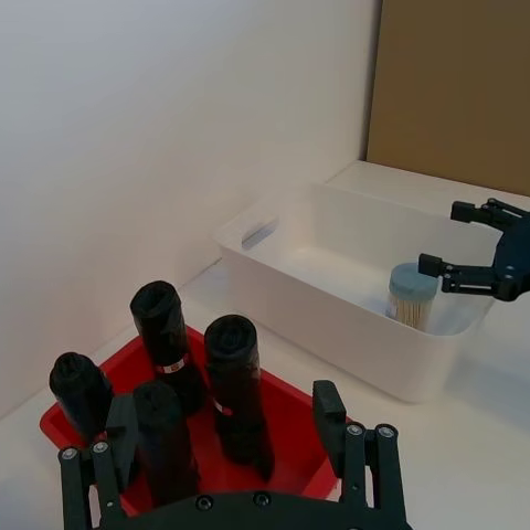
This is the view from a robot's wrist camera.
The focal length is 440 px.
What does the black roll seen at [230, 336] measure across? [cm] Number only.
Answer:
3.9
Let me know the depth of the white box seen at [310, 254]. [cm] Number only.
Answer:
65.7
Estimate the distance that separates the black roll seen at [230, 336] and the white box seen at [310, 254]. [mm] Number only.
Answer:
354
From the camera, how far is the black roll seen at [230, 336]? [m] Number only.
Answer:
0.337
